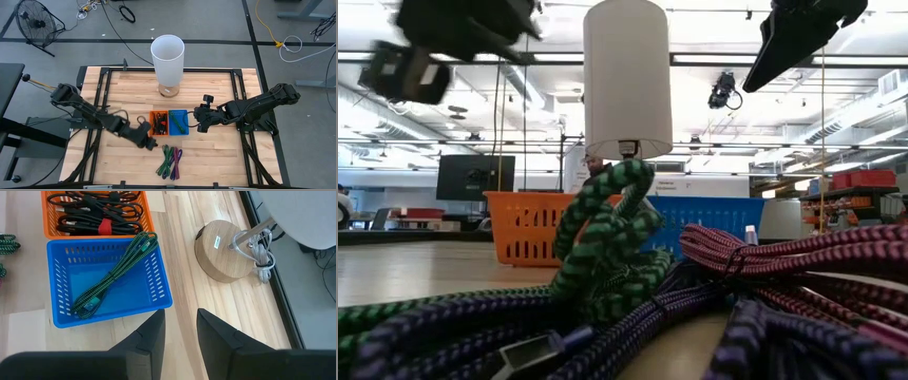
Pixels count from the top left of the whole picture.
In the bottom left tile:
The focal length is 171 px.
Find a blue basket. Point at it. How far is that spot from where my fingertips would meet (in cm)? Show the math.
Where the fingertips would meet: pixel (183, 315), depth ~ 10.9 cm
Blue basket: pixel (78, 274), depth ~ 27.0 cm
Forward = object depth - fingertip depth = 27.0 - 10.9 = 16.1 cm
Right of the fingertips ~ -15.0 cm
Down from the fingertips ~ -3.9 cm
Distance = sqrt(forward**2 + right**2 + down**2) = sqrt(16.1**2 + (-15.0)**2 + (-3.9)**2) = 22.3 cm
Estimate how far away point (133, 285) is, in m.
0.297
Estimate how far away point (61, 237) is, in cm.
22.2
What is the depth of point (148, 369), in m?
0.049
